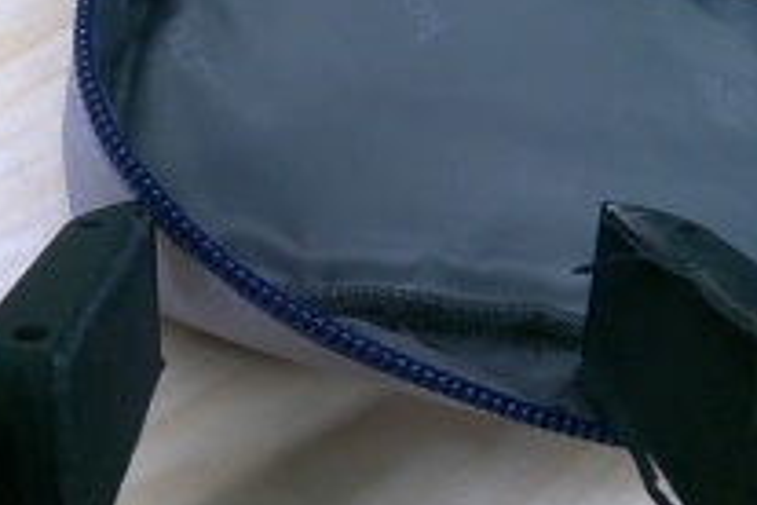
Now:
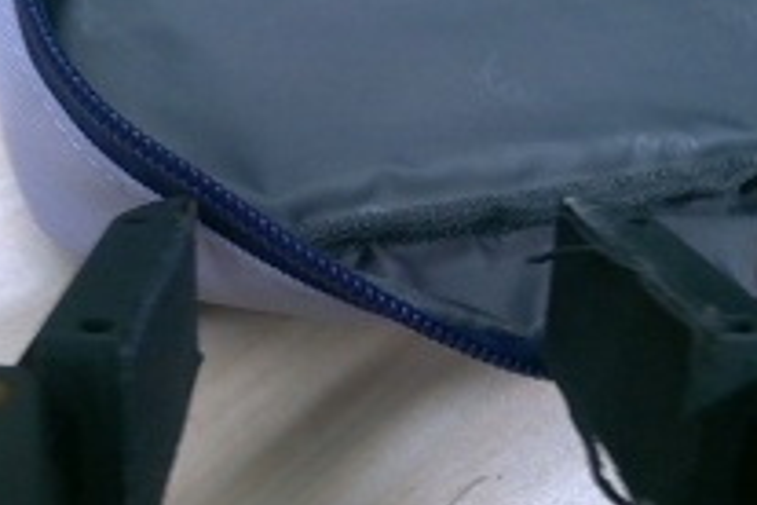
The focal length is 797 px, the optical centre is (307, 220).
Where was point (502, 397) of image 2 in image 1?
out of view
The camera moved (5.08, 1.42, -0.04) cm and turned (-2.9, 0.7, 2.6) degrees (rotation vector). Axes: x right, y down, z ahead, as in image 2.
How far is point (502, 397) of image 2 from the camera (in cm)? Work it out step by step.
Match in image 1: out of view, so can't triangulate
Depth by eye: about 14.1 cm
